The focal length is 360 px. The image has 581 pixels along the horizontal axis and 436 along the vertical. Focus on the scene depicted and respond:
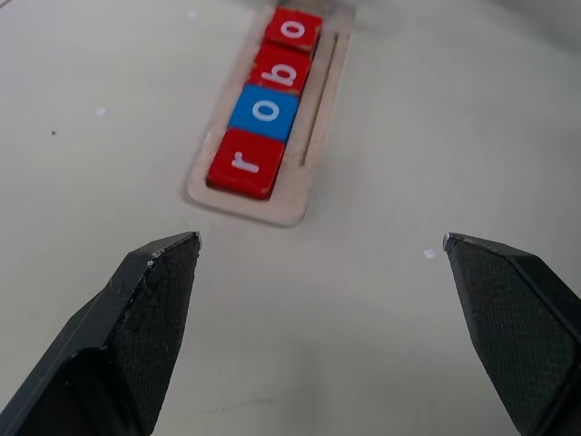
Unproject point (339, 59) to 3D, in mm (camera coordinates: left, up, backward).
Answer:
(-30, 99, -220)

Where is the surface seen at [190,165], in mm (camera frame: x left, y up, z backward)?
(50, 27, -181)

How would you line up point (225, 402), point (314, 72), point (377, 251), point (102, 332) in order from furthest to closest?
point (314, 72)
point (377, 251)
point (225, 402)
point (102, 332)

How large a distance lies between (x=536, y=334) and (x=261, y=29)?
0.737 ft

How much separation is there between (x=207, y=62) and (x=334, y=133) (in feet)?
0.285

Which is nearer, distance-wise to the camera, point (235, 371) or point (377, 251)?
point (235, 371)

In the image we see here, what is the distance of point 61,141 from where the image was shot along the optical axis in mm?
177

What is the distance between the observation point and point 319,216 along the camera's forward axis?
0.177 m

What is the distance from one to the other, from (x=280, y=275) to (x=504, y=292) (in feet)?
0.332

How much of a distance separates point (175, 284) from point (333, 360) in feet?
0.292

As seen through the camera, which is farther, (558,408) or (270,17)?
(270,17)

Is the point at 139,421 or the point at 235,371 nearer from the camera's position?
the point at 139,421

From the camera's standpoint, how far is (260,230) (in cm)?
17.1

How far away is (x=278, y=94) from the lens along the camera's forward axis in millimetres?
196

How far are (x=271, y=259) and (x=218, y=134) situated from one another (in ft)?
0.239

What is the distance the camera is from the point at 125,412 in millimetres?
63

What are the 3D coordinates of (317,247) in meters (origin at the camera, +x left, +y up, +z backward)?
(-0.013, -0.013, -0.170)

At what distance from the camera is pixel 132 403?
6.3 centimetres

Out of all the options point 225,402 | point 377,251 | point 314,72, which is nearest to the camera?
point 225,402

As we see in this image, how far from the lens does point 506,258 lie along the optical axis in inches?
2.96

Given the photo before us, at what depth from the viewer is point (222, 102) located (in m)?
0.199

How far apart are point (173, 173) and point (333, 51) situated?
12.7 cm

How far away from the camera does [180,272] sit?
8.6 centimetres
